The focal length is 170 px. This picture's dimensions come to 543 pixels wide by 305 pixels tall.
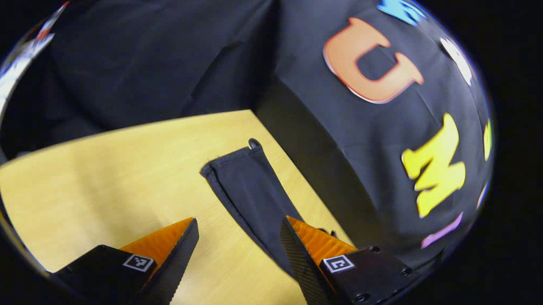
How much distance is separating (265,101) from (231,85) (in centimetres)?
15.8

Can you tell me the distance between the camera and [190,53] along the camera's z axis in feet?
1.437

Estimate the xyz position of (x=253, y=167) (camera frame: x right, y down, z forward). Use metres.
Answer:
(-0.043, 0.042, 0.405)

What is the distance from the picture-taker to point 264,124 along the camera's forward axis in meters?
0.651

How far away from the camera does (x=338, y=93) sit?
485 millimetres

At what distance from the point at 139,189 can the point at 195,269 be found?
0.519 feet

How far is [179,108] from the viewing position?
61.4 centimetres

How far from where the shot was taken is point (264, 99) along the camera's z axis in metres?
0.603

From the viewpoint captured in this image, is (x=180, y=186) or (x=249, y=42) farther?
(x=249, y=42)

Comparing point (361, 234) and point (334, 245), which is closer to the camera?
point (334, 245)

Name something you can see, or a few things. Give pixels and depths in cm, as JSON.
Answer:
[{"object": "cuffs", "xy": [229, 163], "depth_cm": 34.9}]

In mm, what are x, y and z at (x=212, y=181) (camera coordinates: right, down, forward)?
(-108, 63, 299)

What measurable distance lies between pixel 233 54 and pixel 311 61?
282 mm

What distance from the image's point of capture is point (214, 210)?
0.272 meters

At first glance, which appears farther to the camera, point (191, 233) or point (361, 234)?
point (361, 234)

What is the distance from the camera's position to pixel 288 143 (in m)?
0.629

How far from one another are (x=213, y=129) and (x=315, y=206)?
45.5 centimetres

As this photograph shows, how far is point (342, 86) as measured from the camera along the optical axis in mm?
474
